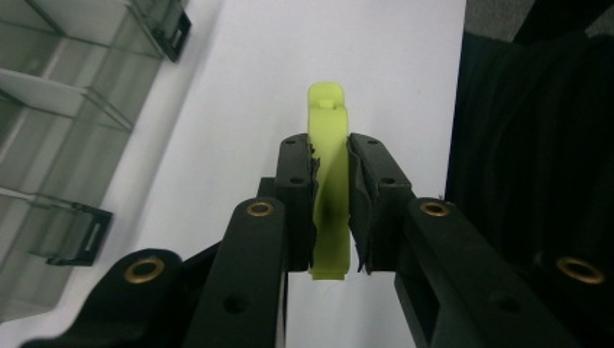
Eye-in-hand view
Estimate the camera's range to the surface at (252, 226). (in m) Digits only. 0.069
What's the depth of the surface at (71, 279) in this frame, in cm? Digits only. 15.2
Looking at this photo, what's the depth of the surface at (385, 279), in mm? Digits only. 157
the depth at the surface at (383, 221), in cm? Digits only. 8.2
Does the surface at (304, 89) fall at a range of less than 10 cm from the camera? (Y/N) N
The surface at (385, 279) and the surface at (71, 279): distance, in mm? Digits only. 155
